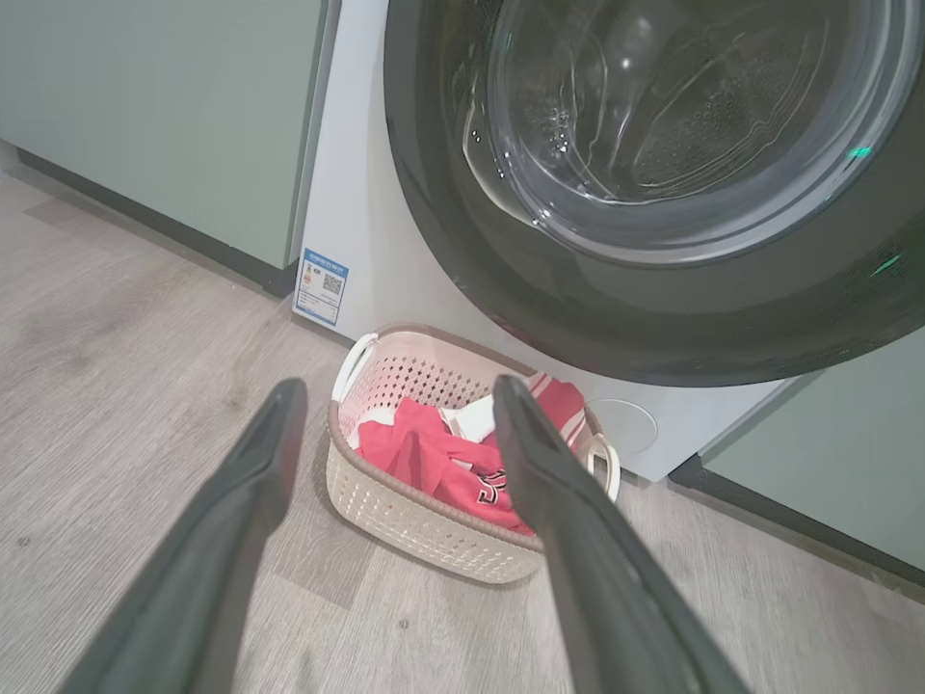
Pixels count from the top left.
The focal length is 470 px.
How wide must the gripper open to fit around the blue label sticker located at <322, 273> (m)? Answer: 0.072 meters wide.
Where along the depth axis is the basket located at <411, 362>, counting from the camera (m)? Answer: 0.640 meters, roughly.
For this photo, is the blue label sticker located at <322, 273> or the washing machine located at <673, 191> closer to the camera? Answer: The washing machine is the nearer one.
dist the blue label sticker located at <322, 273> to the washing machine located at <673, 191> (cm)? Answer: ~45.0 centimeters
